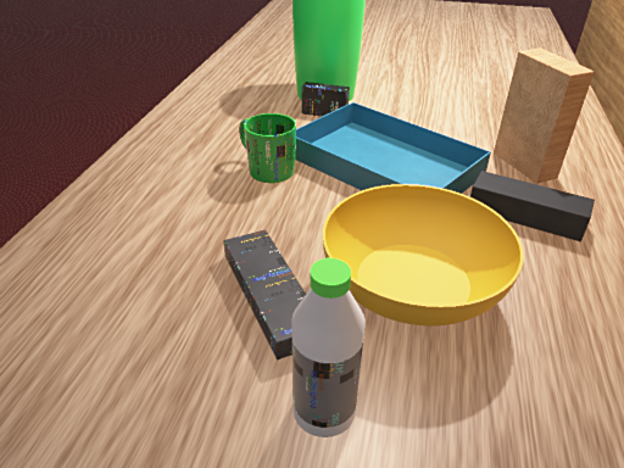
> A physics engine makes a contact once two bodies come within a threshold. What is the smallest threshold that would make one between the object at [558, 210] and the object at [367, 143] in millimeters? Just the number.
15
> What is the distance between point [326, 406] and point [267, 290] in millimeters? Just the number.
170
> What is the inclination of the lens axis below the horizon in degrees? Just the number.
37
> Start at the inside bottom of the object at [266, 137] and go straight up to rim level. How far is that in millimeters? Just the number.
74
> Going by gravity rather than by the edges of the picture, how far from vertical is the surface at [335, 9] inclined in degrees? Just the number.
0
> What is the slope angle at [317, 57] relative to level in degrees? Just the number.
88
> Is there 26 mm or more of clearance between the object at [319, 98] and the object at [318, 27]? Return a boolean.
false
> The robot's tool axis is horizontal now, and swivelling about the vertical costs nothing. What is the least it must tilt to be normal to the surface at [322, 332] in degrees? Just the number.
25
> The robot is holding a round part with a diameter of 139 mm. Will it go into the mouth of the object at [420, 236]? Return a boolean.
true
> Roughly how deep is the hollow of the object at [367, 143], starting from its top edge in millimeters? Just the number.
38
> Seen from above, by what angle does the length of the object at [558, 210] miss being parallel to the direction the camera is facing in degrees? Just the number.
62
